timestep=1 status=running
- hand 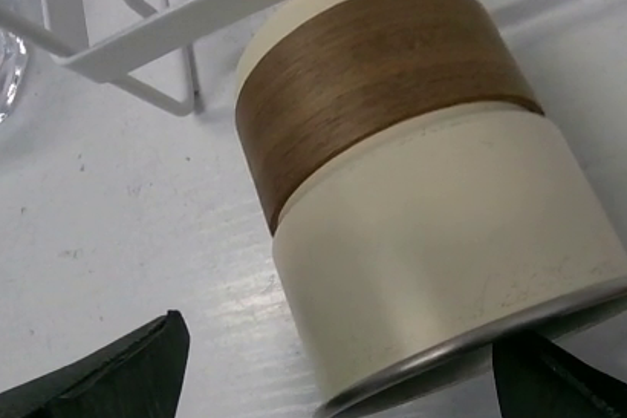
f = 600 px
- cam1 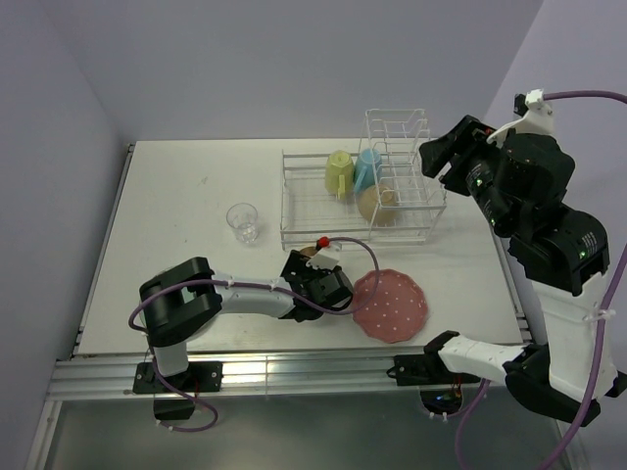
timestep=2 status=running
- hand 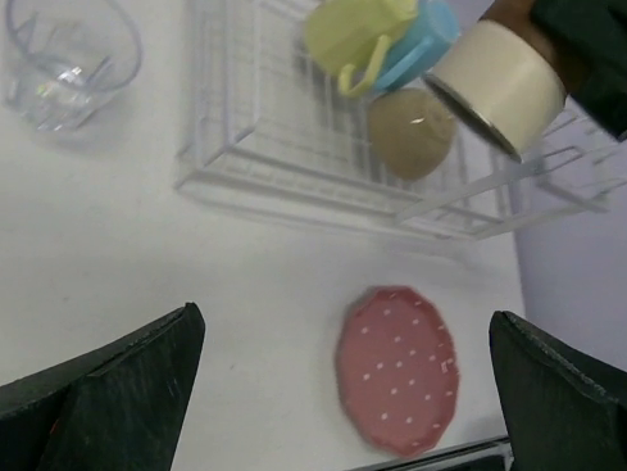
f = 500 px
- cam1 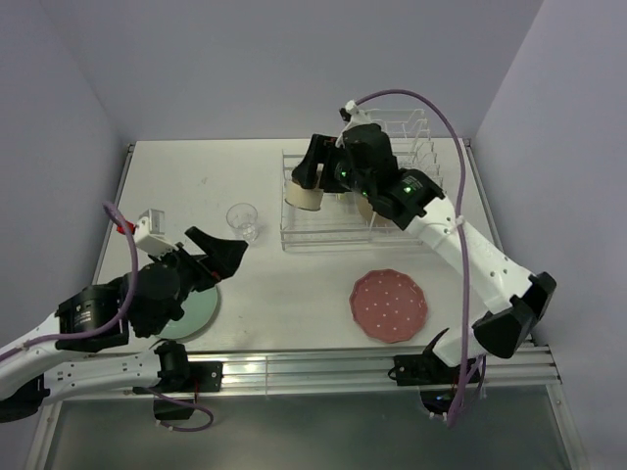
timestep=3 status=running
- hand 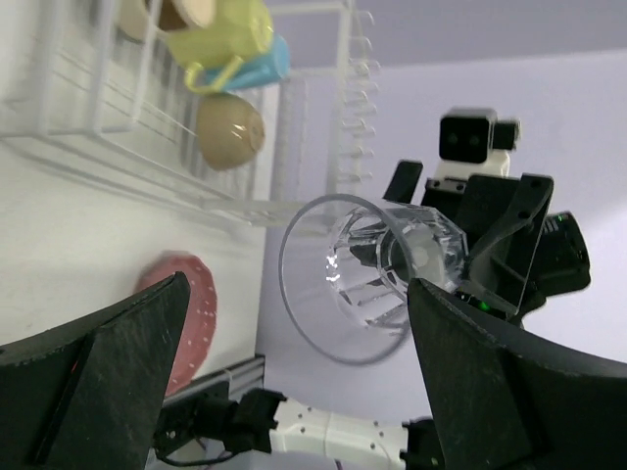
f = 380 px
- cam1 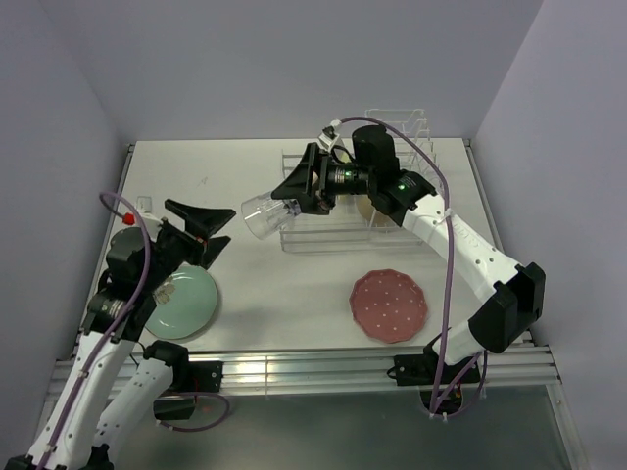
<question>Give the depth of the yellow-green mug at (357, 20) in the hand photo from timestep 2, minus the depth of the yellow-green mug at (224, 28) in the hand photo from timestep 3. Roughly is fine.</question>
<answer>8 cm</answer>
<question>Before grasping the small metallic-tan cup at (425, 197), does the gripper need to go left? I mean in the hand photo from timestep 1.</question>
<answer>No</answer>
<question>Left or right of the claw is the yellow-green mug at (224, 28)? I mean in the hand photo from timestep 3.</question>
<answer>Left</answer>
